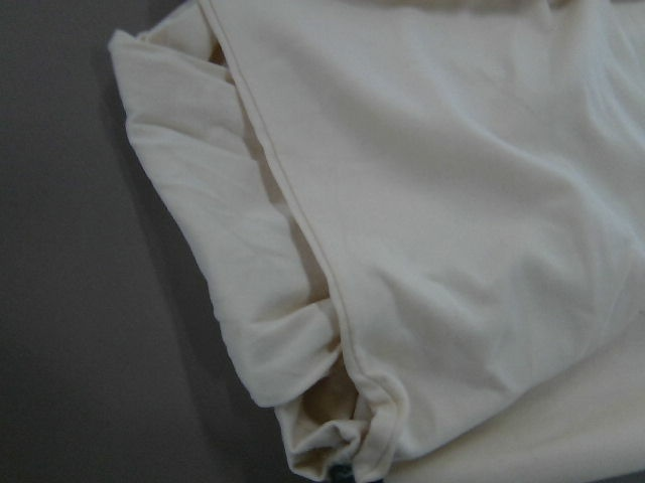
Operator: Distance, the point at (180,85) to the point at (328,288), in cm? Round it.
Robot: 9 cm
Operator: Distance, the point at (161,233) to the point at (386,417), in cm? Round it.
Robot: 10 cm
Operator: Distance, the point at (38,48) to the point at (210,190), in cm? Round it.
Robot: 9 cm
Operator: What's the depth of the point at (161,233) in this frame, in cm? Round it.
Robot: 17 cm
Operator: how much further back is the point at (38,48) compared to the point at (386,417)
(in cm) Round it.
Robot: 3 cm
Operator: For this photo, is the point at (591,451) or the point at (328,288) closer to the camera?
Robot: the point at (328,288)
Operator: How far is the point at (180,85) from me, looking through this camera, in cm? Round it.
Robot: 17 cm
